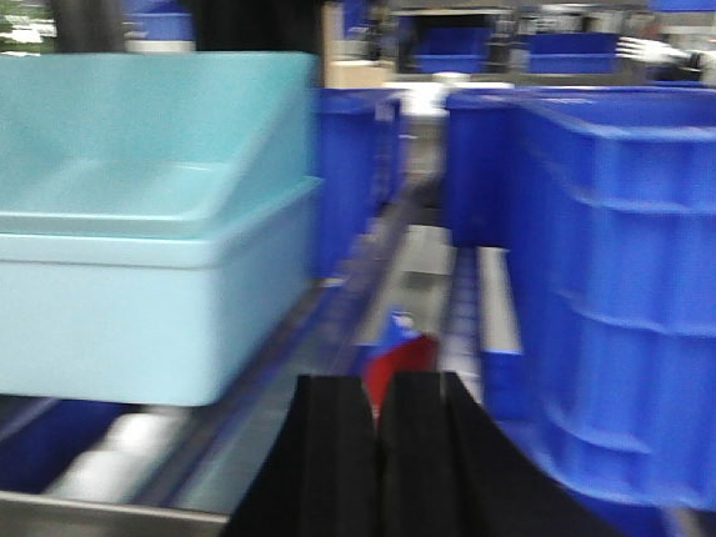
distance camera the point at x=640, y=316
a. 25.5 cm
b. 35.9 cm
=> a
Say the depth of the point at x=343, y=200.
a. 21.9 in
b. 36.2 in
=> a
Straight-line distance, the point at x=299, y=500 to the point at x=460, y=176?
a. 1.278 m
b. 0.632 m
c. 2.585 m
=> b
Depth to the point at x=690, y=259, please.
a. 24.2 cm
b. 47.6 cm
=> a
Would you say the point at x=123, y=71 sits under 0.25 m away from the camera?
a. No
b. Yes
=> a
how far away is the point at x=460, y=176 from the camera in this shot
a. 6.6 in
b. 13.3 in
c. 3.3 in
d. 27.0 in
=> d
